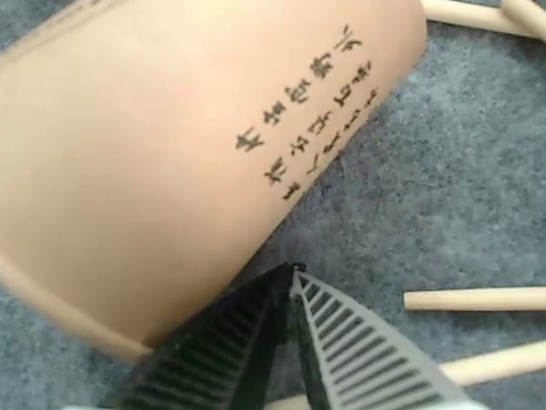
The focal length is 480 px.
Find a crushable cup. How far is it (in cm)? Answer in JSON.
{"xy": [143, 140], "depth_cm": 7.8}
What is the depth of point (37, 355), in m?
0.145
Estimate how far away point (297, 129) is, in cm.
9.1
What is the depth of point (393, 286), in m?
0.132
